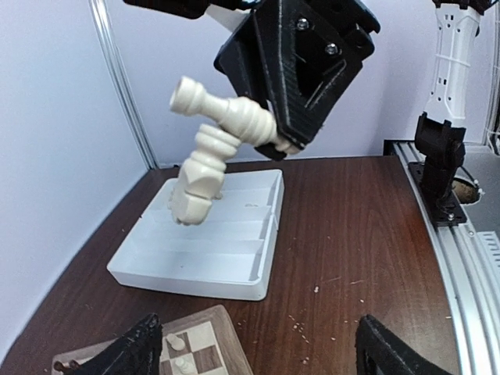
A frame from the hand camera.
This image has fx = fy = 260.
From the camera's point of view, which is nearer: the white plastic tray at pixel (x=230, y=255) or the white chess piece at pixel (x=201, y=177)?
The white chess piece
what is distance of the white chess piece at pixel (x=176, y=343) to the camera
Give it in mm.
271 mm
